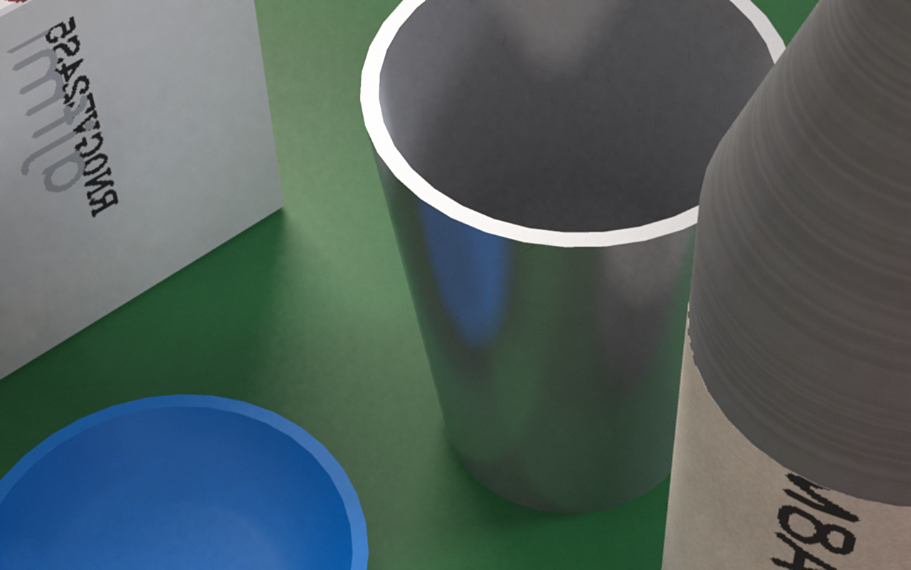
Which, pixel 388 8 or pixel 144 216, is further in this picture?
pixel 388 8

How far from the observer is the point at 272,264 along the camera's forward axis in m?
0.435

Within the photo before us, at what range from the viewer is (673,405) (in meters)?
0.366

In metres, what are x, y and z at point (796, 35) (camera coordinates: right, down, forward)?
(0.043, -0.031, 0.241)

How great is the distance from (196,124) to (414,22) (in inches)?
3.04

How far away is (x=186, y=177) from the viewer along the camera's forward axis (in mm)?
416

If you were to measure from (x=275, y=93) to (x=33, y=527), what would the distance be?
0.135m

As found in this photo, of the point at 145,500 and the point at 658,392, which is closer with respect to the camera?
the point at 658,392

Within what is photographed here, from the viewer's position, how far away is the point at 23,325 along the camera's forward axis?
1.344 ft

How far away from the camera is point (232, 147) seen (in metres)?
0.420

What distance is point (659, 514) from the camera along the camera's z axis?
1.277 feet

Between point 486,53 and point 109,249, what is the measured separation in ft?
0.326

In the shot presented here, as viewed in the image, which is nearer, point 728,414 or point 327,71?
point 728,414

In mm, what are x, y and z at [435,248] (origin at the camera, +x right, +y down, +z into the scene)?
(-3, -6, 328)

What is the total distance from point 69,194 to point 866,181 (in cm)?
21.2

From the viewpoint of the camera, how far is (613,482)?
0.381 metres

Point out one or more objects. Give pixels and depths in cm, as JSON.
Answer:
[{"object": "cup", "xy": [566, 156], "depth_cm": 38.9}]

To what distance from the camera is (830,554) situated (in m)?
0.266
